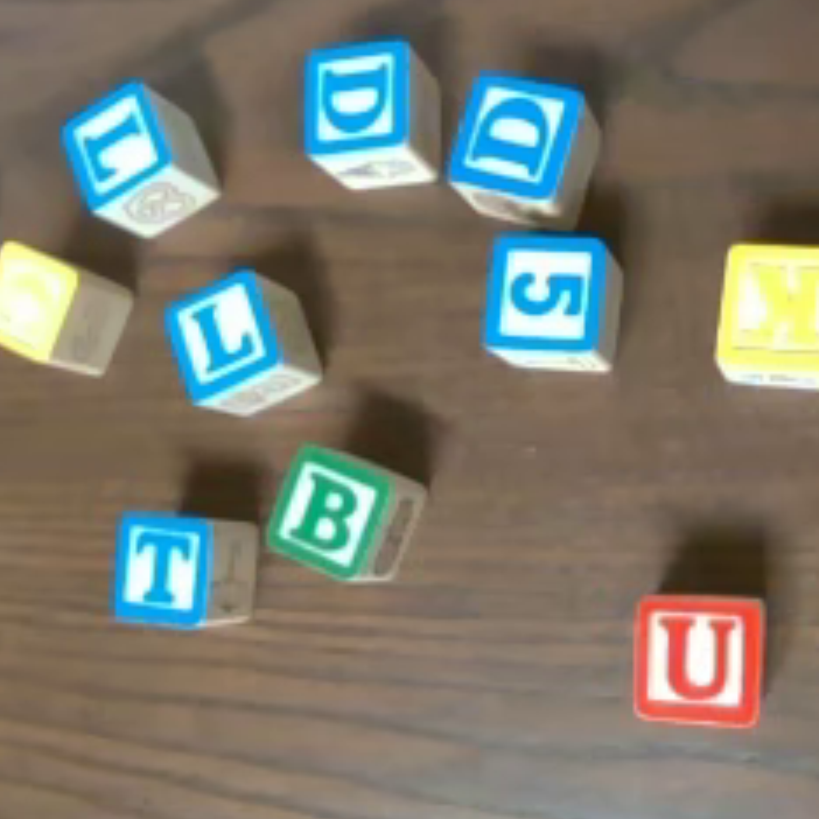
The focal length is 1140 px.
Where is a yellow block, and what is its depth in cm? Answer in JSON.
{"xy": [785, 292], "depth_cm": 27.6}
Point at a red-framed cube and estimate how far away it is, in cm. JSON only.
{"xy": [701, 631], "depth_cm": 28.1}
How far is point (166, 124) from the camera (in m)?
0.333
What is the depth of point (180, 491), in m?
0.359
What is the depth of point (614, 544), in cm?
31.8
